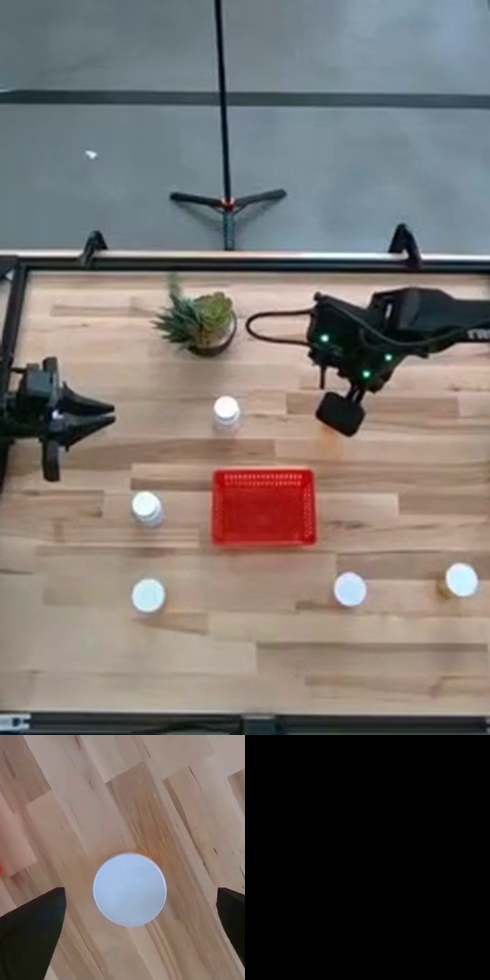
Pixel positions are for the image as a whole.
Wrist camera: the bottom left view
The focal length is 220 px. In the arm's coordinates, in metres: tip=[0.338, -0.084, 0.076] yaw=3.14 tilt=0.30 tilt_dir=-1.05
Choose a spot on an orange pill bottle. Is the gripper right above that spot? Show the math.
Orange pill bottle: at (130, 889)
Going straight down, the gripper lands at: (146, 885)
Gap right in the picture ~ -0.010 m
Gap up in the picture ~ -0.003 m
Picture right, in the arm's axes = (cos(yaw), sin(yaw)) = (cos(3.14), sin(3.14)) = (-1.000, 0.002)
Picture up, in the arm's axes = (-sin(yaw), cos(yaw)) = (-0.002, -1.000)
Move = gap right * picture right + gap up * picture up = -0.010 * (-1.000, 0.002) + (-0.003) * (-0.002, -1.000) = (0.010, 0.003) m
Target = tip + move = (0.338, -0.084) + (0.010, 0.003) = (0.348, -0.081) m
Distance to move = sqrt(0.010**2 + 0.003**2) = 0.010 m
Lined up (within 0.02 m)? 0.010 < 0.02, so yes
